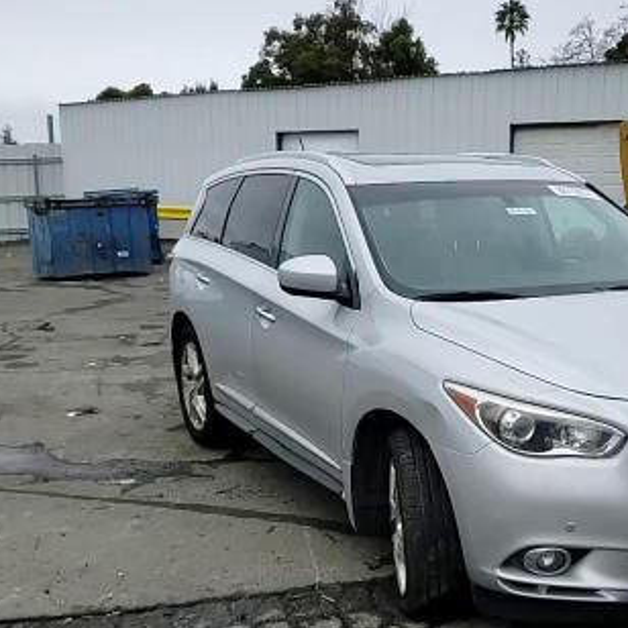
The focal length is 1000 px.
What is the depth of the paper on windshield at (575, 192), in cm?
511.3
